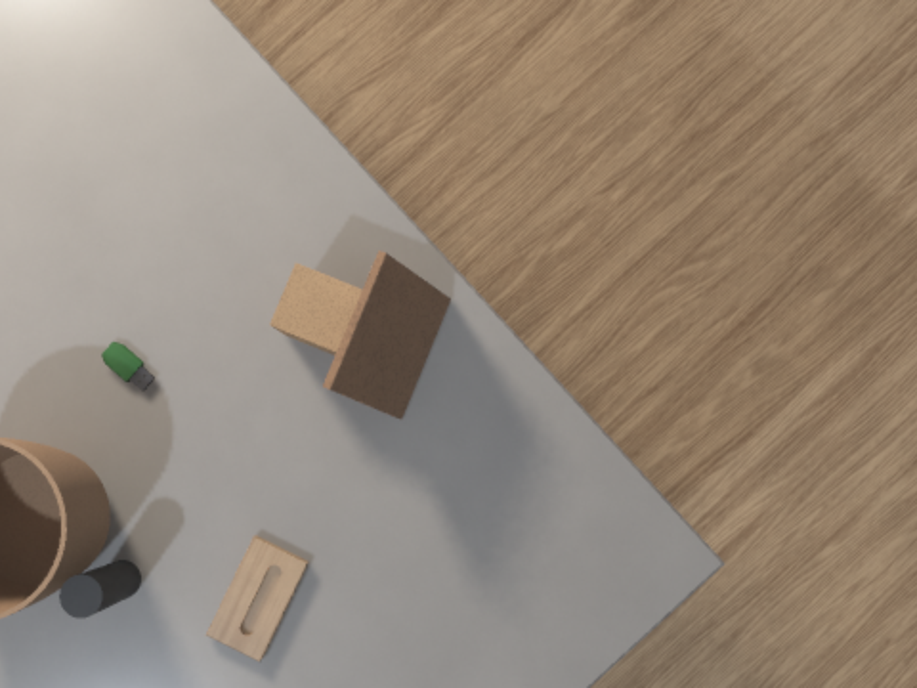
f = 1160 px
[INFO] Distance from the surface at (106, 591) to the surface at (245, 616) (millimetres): 106
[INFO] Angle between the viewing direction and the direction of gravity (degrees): 5
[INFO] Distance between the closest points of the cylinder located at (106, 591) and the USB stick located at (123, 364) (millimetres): 113
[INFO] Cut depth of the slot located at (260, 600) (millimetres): 5
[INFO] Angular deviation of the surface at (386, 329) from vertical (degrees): 24
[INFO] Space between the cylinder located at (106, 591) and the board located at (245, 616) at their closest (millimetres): 55
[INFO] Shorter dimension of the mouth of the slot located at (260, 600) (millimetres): 10
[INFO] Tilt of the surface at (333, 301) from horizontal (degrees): 0
